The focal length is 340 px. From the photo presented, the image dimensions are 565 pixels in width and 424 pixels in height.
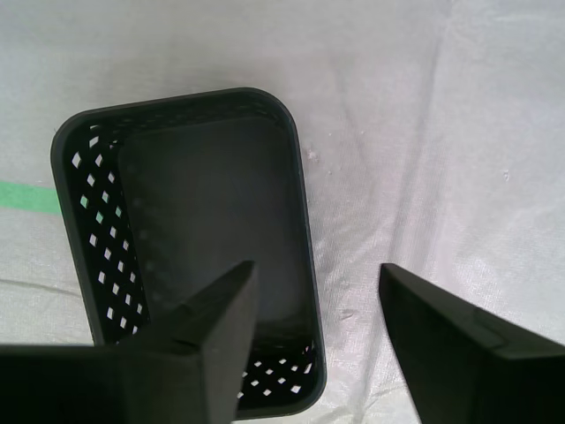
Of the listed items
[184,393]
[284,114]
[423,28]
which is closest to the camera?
[184,393]

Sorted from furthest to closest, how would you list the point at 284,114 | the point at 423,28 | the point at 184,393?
the point at 423,28, the point at 284,114, the point at 184,393

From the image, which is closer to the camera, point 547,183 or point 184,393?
point 184,393

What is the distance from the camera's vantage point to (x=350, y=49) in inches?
8.78

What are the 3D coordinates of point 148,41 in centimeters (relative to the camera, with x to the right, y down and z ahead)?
(-9.3, -11.5, 22.7)

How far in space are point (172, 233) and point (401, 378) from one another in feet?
0.677

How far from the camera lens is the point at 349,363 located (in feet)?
0.864

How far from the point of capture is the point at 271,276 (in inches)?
9.91

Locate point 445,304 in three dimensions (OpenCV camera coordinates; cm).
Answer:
(3.5, 2.0, 7.5)

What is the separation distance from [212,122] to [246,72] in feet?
0.132

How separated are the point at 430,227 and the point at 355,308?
0.080 meters

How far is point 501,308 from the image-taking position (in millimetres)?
251

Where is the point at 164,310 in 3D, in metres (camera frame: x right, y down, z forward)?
(-0.094, 0.073, 0.259)

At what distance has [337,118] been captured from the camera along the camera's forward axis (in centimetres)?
23.1

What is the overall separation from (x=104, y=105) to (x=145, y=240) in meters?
0.099

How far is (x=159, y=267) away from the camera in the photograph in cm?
25.4

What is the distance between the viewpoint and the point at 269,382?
0.763 feet

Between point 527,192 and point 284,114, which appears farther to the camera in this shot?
point 527,192

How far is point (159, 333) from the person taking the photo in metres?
0.061

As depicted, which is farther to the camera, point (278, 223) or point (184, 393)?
point (278, 223)

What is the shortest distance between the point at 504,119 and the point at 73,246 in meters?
0.281

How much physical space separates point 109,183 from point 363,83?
0.598ft

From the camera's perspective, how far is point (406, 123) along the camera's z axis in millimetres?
230
